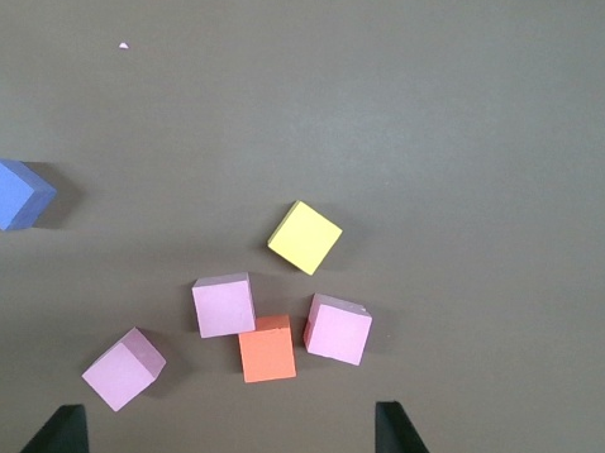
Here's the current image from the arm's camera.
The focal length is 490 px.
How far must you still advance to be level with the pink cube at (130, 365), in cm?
38.7 cm.
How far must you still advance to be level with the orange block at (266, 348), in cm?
38.4 cm.
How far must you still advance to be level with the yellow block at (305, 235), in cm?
38.7 cm.
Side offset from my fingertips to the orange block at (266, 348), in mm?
Right 16 mm.
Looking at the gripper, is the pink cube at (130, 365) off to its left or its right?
Left.
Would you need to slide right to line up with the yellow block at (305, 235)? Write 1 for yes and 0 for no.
1
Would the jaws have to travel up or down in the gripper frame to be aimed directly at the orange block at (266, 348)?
Down.
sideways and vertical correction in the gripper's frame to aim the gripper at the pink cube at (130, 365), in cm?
Left 14.0 cm; down 14.0 cm.
